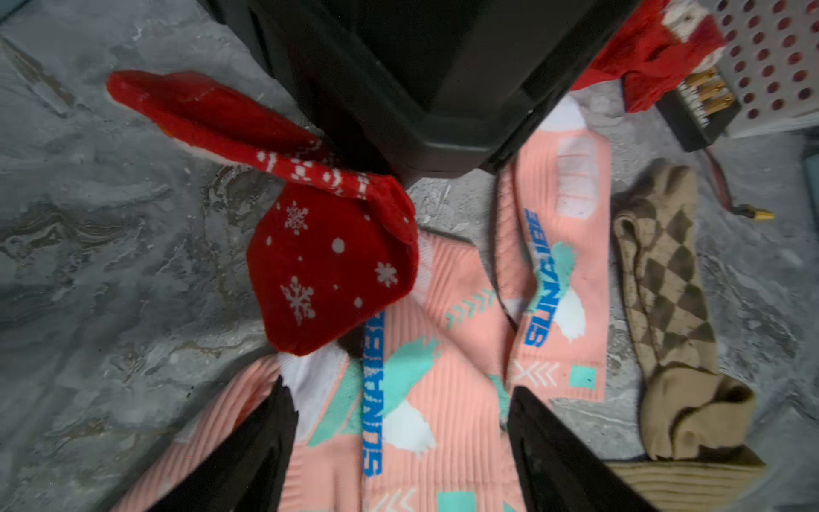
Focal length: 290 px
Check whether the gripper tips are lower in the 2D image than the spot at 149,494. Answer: No.
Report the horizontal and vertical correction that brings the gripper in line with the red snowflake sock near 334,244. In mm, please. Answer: In the wrist camera view, aligning the jaws with the red snowflake sock near 334,244 takes a move of 34mm left and 24mm up.
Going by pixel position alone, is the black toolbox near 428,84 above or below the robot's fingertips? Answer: The black toolbox near 428,84 appears above the robot's fingertips in the picture.
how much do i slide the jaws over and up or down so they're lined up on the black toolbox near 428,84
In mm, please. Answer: To center the black toolbox near 428,84 on the tool axis, the gripper moves 7mm right and 89mm up.
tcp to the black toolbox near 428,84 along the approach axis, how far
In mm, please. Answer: Counting only the direction the gripper points, the black toolbox near 428,84 is ahead of the jaw tips by 25mm.
